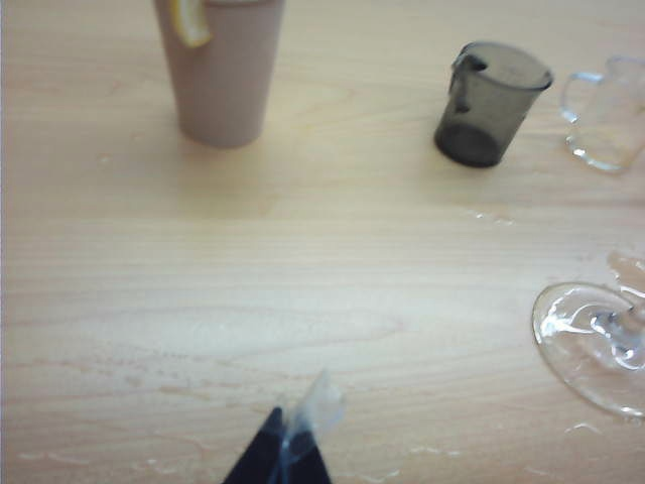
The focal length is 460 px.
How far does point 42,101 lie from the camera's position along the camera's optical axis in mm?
285

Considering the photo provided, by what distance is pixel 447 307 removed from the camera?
9.23 inches

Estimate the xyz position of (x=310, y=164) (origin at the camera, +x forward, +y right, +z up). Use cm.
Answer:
(29.0, -1.3, 5.0)

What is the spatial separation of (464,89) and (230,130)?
0.15 meters

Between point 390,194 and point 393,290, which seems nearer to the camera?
point 393,290

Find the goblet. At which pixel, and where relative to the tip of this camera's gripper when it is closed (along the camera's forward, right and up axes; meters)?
(595, 342), offset (0.139, 0.143, -0.012)

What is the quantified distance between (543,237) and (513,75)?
114mm

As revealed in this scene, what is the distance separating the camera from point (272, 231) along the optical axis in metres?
0.25

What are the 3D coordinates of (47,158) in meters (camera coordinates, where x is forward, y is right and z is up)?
(0.254, -0.157, 0.047)

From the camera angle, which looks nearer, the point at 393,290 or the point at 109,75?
the point at 393,290

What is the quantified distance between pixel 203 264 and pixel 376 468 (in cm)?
12.1

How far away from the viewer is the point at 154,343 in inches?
7.71

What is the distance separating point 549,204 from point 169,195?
0.24 meters

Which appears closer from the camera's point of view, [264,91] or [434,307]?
[434,307]

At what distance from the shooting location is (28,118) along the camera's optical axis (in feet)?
0.89

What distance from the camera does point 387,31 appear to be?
0.43 metres

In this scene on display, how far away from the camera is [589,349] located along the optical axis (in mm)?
231

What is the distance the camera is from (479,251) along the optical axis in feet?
0.87
